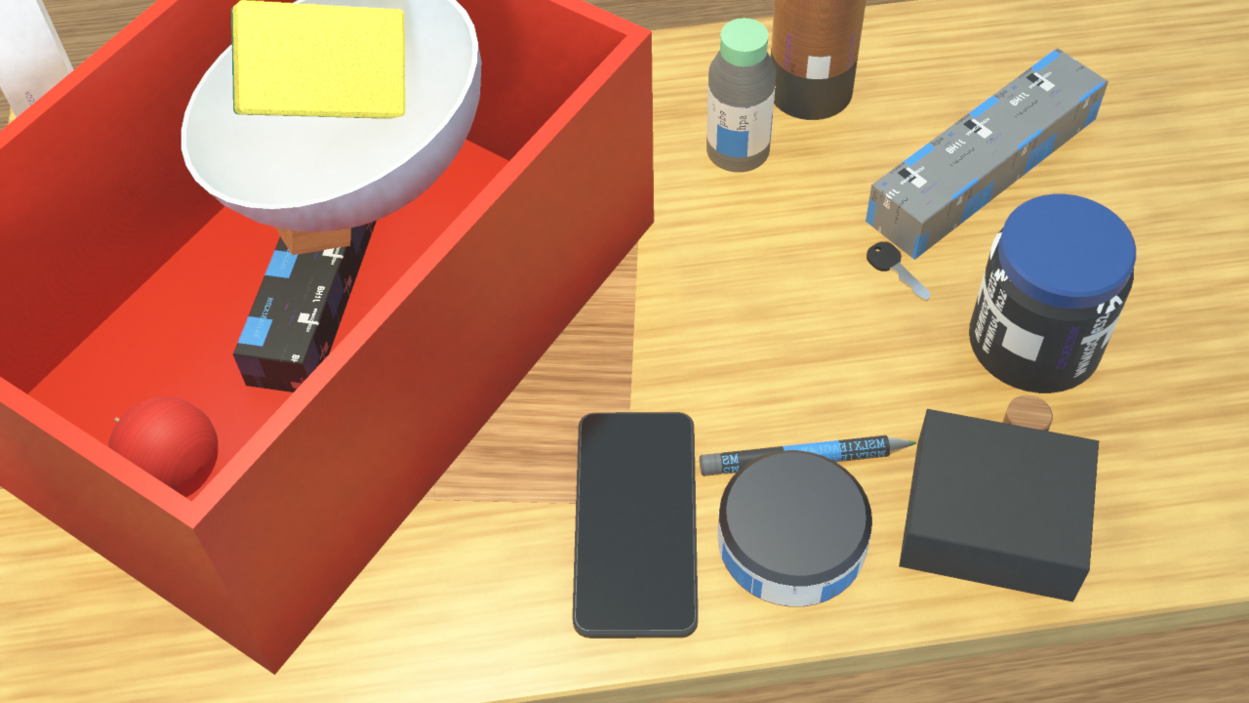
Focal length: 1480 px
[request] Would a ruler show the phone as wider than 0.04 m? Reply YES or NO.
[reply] YES
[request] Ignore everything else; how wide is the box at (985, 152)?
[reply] Close to 0.055 m.
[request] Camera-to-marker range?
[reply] Maybe 0.869 m.
